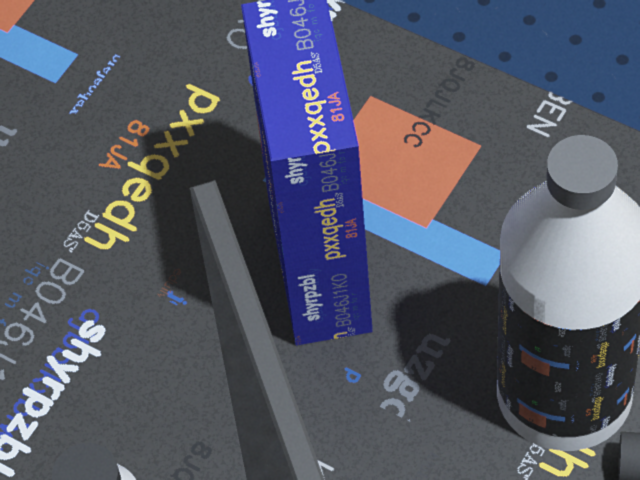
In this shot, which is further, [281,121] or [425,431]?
[425,431]

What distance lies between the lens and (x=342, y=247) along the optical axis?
1.058m

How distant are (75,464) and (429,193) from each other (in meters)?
0.283

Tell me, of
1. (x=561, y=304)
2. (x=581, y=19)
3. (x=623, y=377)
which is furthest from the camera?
(x=581, y=19)

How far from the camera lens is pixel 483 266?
1151mm

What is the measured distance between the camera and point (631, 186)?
1.172m

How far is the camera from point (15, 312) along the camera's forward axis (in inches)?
45.36

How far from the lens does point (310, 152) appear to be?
988mm

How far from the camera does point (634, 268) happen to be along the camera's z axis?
97.1 cm

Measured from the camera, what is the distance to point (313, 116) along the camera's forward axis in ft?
3.274

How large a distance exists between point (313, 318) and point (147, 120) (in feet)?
0.571

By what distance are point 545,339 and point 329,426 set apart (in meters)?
0.151

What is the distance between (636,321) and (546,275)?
67 mm

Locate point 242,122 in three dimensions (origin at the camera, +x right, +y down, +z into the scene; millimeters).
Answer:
(-43, -65, 1209)

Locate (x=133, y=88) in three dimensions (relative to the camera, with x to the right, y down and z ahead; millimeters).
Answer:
(-104, -85, 1225)

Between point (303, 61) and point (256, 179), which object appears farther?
point (256, 179)

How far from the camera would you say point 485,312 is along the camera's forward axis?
113.6cm
